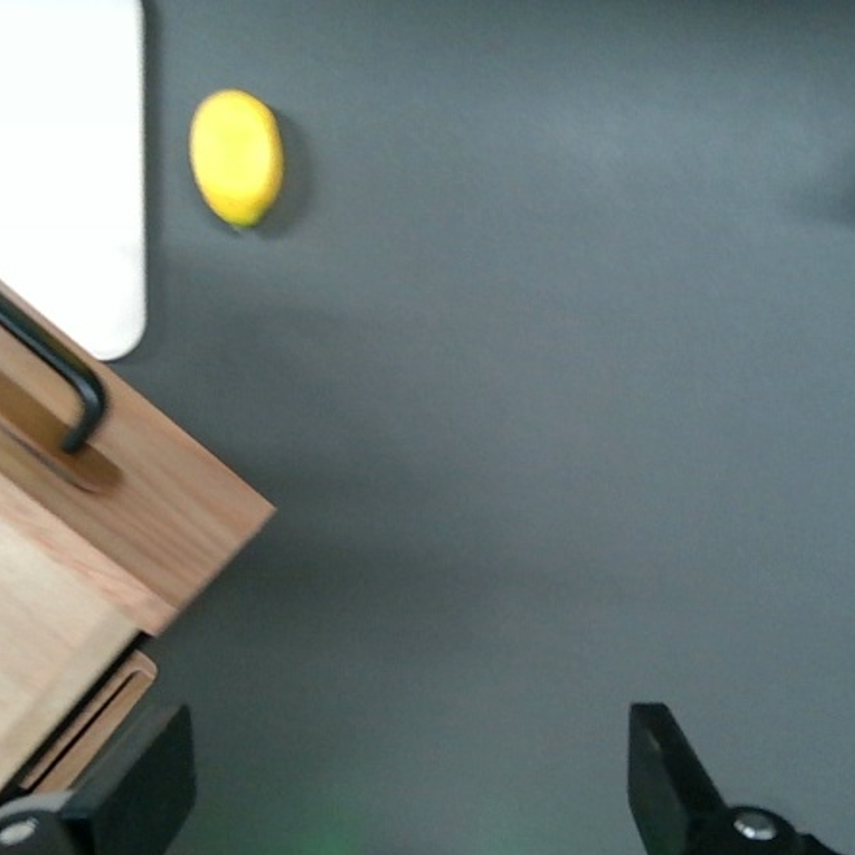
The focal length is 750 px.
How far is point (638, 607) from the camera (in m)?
0.598
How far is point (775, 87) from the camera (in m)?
0.498
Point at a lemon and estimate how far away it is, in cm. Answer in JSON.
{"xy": [233, 139], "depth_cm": 47.8}
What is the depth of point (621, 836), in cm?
65.5
